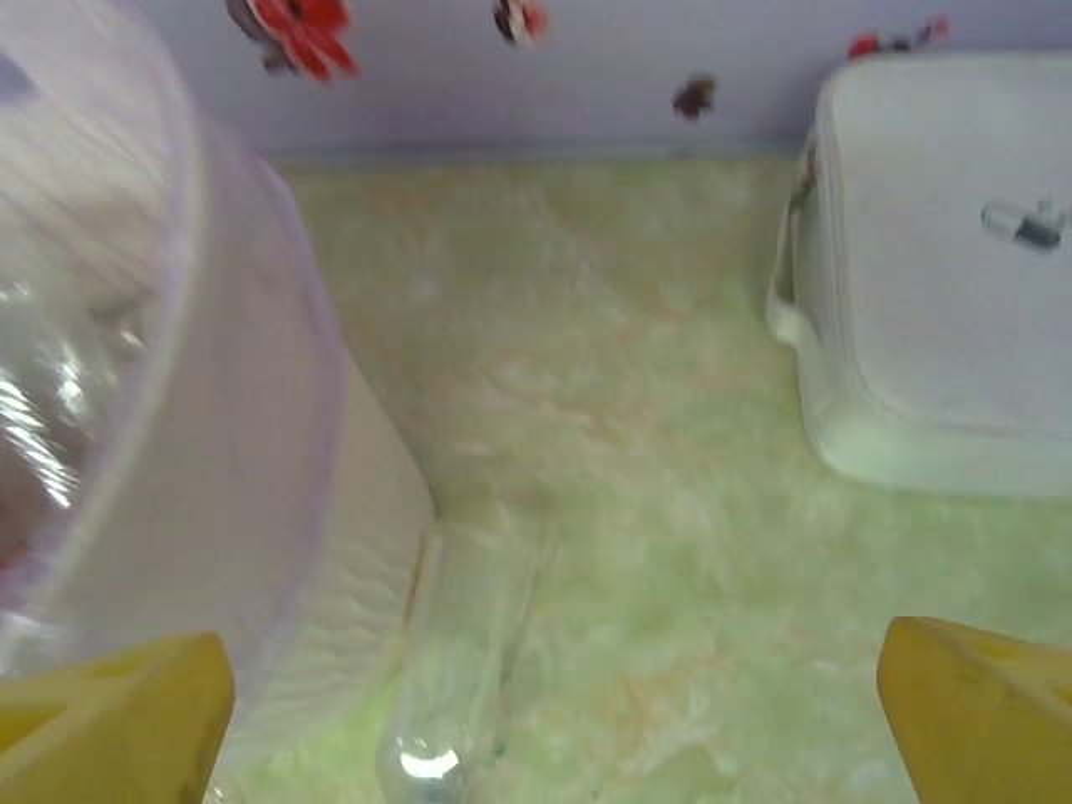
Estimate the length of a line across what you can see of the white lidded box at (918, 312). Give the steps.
Actual span: about 26.7 cm
Edge pixels: (918, 56), (918, 489)
Span in the image = 489 - 56 = 433 px
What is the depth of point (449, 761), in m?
0.35
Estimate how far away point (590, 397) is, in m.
0.43
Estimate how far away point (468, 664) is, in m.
0.37
